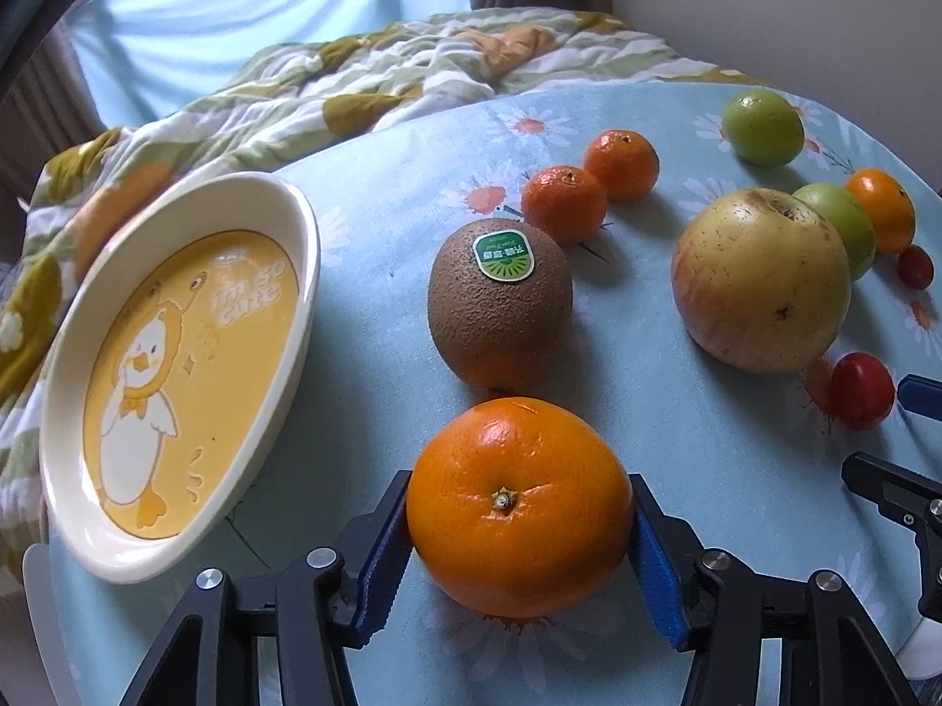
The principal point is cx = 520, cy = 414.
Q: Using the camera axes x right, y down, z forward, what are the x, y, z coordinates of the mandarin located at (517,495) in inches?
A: (0.0, 1.0, 3.3)
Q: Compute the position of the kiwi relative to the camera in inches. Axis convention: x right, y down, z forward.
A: (-0.3, -1.1, 4.7)
